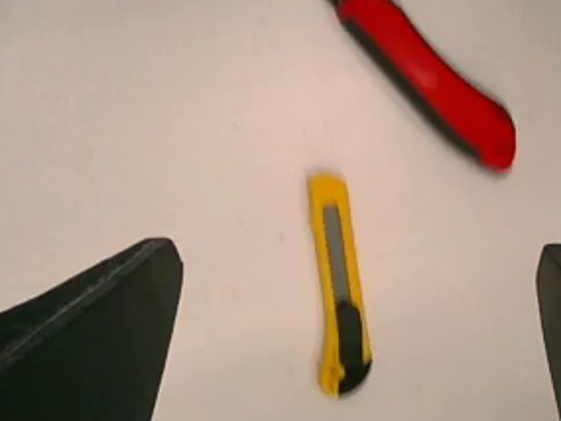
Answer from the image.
Is the point at [286, 380] less than 90 centimeters out from the lens? Answer yes or no. Yes.
Is the point at [341, 384] less than 70 centimeters out from the lens? Answer yes or no. Yes.
Is the point at [398, 246] less than 60 centimeters out from the lens? Answer yes or no. Yes.
Is the point at [560, 353] less than 28 centimeters out from the lens? Answer yes or no. Yes.
Is the point at [325, 307] less than 100 centimeters out from the lens? Answer yes or no. Yes.
Is the point at [191, 132] less than 90 centimeters out from the lens? Answer yes or no. Yes.
how far apart the point at [341, 384] and the point at [140, 89]
In cm, please. Leave out the unit. 19.7
